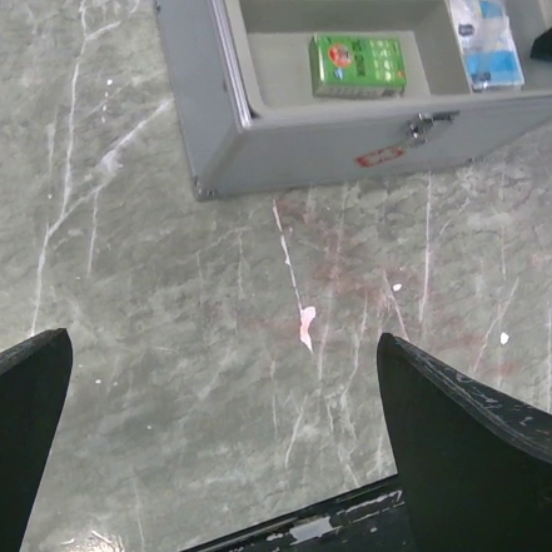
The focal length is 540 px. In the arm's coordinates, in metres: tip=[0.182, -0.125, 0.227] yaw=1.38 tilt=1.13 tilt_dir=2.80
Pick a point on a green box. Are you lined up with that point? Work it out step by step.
Green box: at (357, 61)
Where the gripper would land if lowered vertically: (129, 376)
Error right in the image: about 0.113 m
Error up in the image: about 0.188 m
Image right, in the arm's axes = (cos(yaw), sin(yaw)) = (cos(1.38), sin(1.38)) = (0.190, 0.982)
Image up, in the arm's axes = (-sin(yaw), cos(yaw)) = (-0.982, 0.190)
Move = error right * image right + error up * image up = 0.113 * (0.190, 0.982) + 0.188 * (-0.982, 0.190) = (-0.163, 0.147) m
Goal = tip + move = (0.182, -0.125) + (-0.163, 0.147) = (0.019, 0.022) m
Distance to move = sqrt((-0.163)^2 + 0.147^2) = 0.219 m
Lined up (within 0.02 m)? 0.219 >= 0.02, so no
